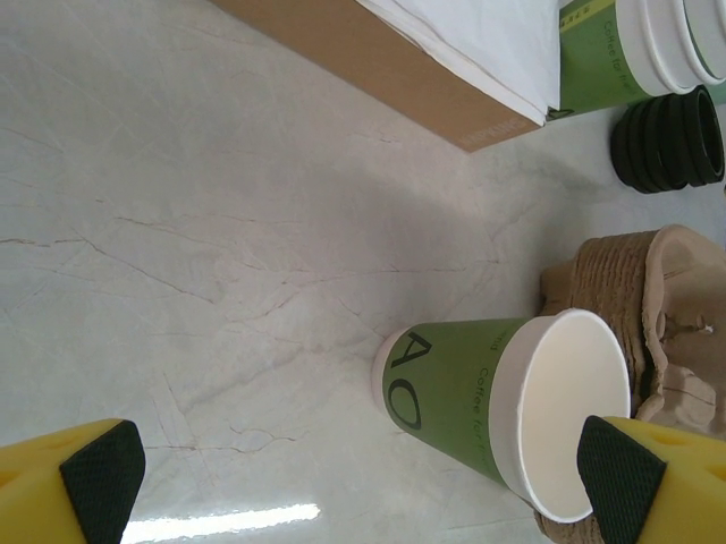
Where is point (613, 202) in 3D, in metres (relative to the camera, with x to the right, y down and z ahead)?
(0.251, -0.070, 0.433)

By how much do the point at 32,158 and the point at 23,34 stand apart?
0.158 feet

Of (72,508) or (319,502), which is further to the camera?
(319,502)

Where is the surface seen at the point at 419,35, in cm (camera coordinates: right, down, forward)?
(3.0, -11.4, 21.3)

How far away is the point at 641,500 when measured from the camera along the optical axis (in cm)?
7.4

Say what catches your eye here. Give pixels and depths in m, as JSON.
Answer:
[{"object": "cup", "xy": [499, 396], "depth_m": 0.172}]

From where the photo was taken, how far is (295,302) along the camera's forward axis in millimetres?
235

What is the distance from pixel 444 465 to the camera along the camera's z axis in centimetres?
29.0

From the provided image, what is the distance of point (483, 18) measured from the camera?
236 millimetres

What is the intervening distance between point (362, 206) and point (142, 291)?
0.419 ft

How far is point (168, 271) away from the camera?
0.200 m

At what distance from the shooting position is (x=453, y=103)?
0.846 feet

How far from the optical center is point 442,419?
203 millimetres

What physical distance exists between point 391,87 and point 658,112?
0.941ft

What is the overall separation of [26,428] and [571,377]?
0.784 feet

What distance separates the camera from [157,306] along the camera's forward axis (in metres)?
0.196

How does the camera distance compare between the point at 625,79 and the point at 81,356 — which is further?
the point at 625,79

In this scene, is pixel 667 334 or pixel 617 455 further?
pixel 667 334
